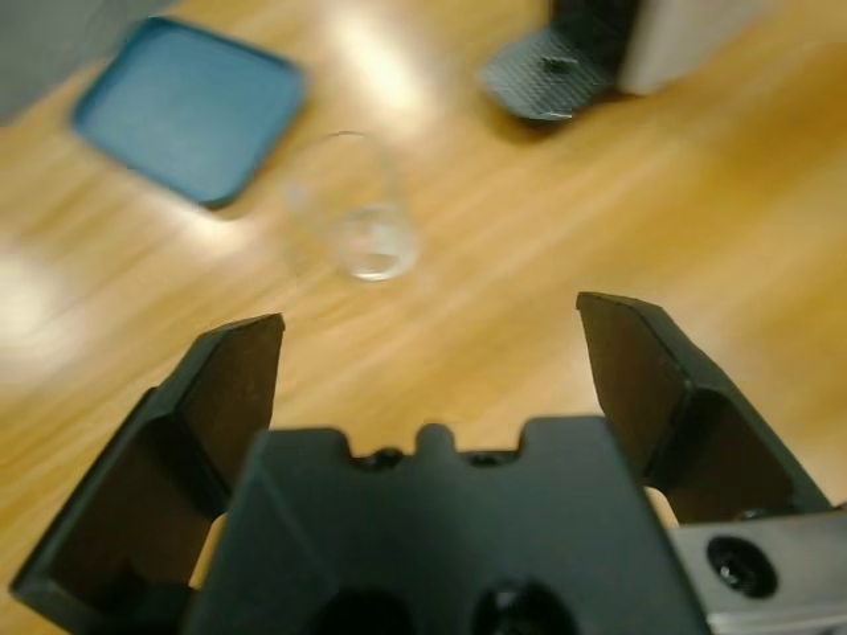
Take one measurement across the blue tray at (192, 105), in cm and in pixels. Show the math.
Actual size ≈ 16.4 cm
Edge pixels: (143, 174), (232, 41)
Size in the image = sqrt((232 - 143)^2 + (174 - 41)^2) = 160 px
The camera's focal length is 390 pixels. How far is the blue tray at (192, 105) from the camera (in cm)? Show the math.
Depth = focal length * actual size / size in the image = 390 * 16.4 / 160 = 40.0 cm
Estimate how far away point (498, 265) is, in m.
0.308
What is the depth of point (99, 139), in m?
0.388
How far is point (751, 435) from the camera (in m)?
0.066
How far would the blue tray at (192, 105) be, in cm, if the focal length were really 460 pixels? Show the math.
Depth = focal length * actual size / size in the image = 460 * 16.4 / 160 = 47.1 cm
